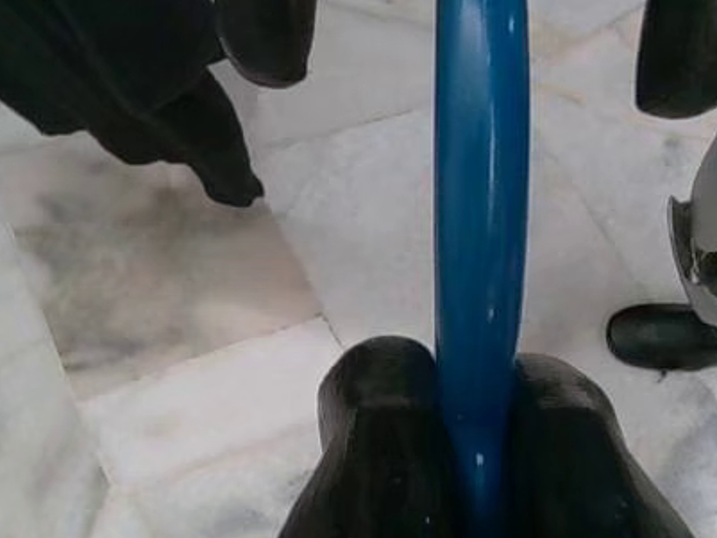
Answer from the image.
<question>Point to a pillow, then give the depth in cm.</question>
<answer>not in this picture</answer>
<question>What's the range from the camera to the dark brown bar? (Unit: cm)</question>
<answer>can't see any dark brown bar</answer>
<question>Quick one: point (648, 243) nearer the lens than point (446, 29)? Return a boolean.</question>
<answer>false</answer>
